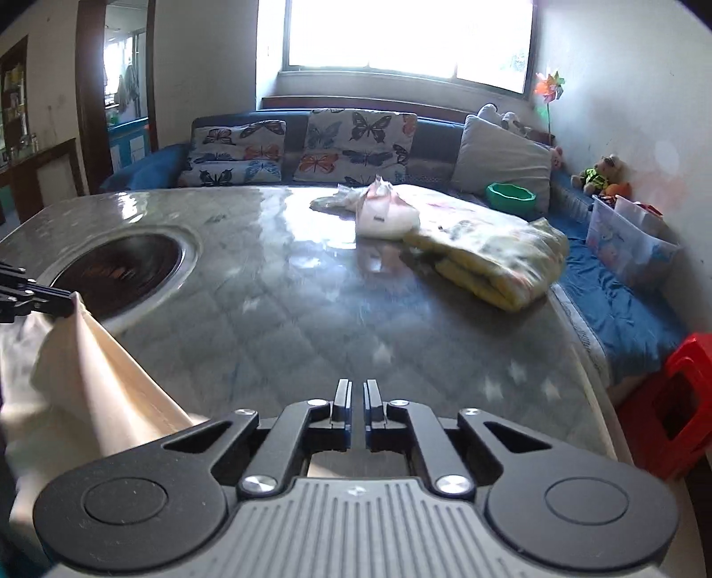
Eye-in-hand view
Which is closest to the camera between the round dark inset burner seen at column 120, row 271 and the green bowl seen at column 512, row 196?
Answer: round dark inset burner
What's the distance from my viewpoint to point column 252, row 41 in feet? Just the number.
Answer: 4.9
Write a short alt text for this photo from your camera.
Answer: A robot gripper faces a large shiny table in a living room with a cushioned blue sofa under a bright window.
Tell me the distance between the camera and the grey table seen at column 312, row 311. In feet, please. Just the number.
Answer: 1.1
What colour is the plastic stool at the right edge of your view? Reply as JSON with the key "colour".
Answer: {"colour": "red"}
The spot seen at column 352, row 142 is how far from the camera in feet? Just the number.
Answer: 5.5
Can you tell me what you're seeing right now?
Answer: I see my gripper in front of a glossy grey table holding folded cloth, a plastic bag and a bowl, with another gripper holding a pale cloth on the left and a sofa with patterned cushions behind.
